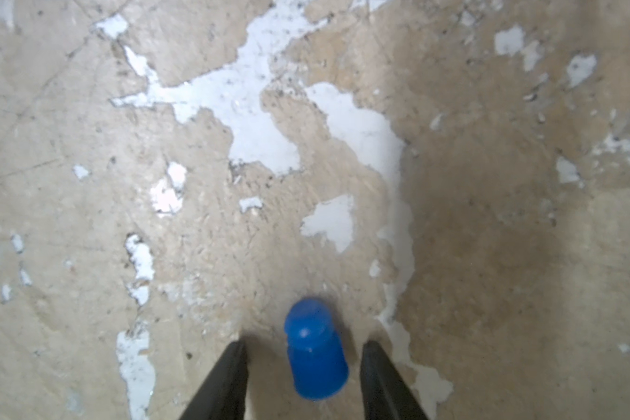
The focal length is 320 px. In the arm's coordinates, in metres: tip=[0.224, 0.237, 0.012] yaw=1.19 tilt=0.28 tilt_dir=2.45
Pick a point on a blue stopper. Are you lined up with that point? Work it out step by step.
Blue stopper: pixel (318, 363)
Spot straight below the gripper: (304, 361)
Offset right in the image ≈ 0.004 m
Offset up in the image ≈ 0.005 m
Image right, in the arm's axes = (cos(yaw), sin(yaw)) = (cos(1.19), sin(1.19)) = (0.372, 0.928)
Image up, in the arm's axes = (-sin(yaw), cos(yaw)) = (-0.928, 0.372)
Move = offset right × image right + offset up × image up = 0.004 × (0.372, 0.928) + 0.005 × (-0.928, 0.372) = (-0.003, 0.006) m
Goal = tip + move = (0.224, 0.237) + (-0.003, 0.006) = (0.221, 0.243) m
Length of the move = √((-0.003)² + 0.006²) = 0.007 m
Lined up (within 0.02 m)? 0.007 < 0.02, so yes
